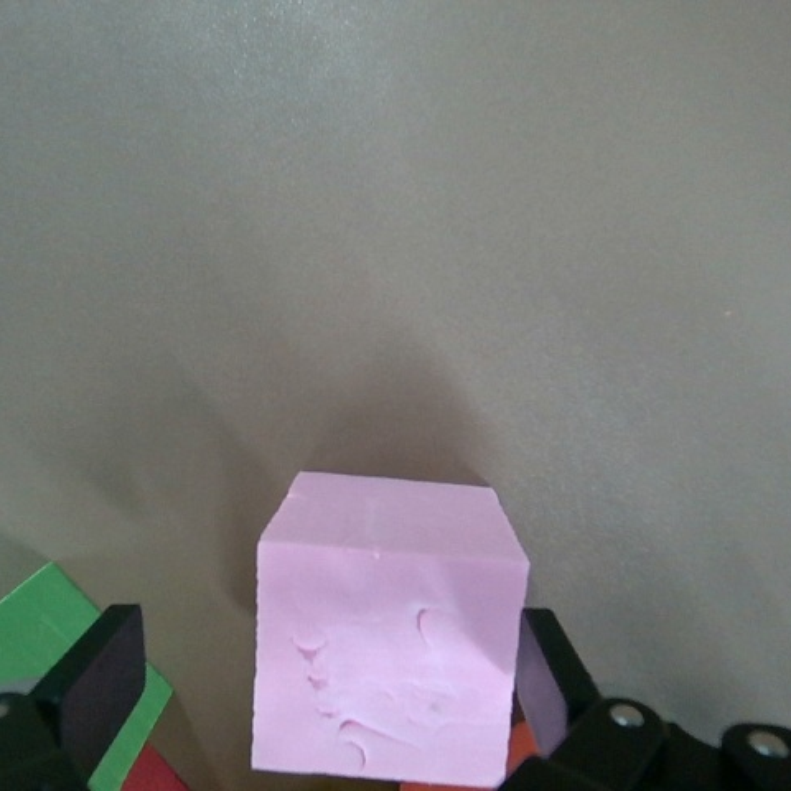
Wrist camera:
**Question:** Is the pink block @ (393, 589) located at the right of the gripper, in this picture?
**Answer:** yes

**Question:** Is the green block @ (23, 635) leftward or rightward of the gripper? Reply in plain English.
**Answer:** To reach the green block @ (23, 635), the hand has to go left.

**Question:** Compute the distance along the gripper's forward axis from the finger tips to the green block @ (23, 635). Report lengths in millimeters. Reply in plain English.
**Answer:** Ignoring sideways offset, the green block @ (23, 635) is ahead of the fingertips along the gripper's pointing direction by 20 millimeters.

